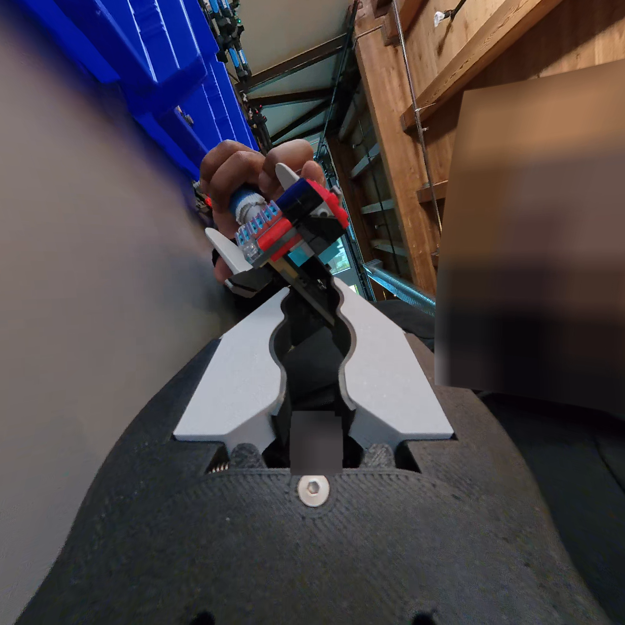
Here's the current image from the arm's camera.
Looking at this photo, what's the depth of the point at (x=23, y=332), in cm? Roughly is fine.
12 cm
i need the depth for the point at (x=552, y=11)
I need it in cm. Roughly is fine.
213 cm
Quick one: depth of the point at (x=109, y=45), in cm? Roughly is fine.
22 cm
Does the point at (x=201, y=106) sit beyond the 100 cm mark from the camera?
No
